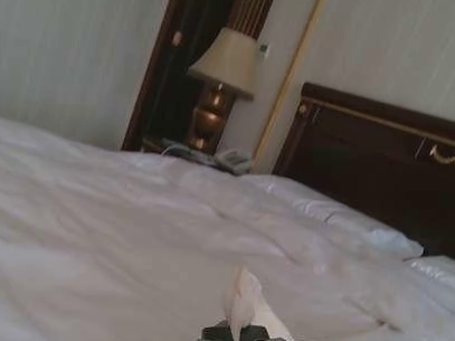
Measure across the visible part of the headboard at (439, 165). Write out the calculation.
True size ~ 51.9 cm
Edges: (414, 238), (454, 122)
Apparent size = sqrt((454 - 414)**2 + (238 - 122)**2) = 123 px
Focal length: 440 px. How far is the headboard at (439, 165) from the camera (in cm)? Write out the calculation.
Distance = focal length * true size / apparent size = 440 * 51.9 / 123 = 185.7 cm
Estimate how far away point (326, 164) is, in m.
2.301
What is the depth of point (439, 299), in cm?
103.5
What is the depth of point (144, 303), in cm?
61.7
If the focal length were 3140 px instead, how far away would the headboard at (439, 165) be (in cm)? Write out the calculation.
Distance = focal length * true size / apparent size = 3140 * 51.9 / 123 = 1324.9 cm
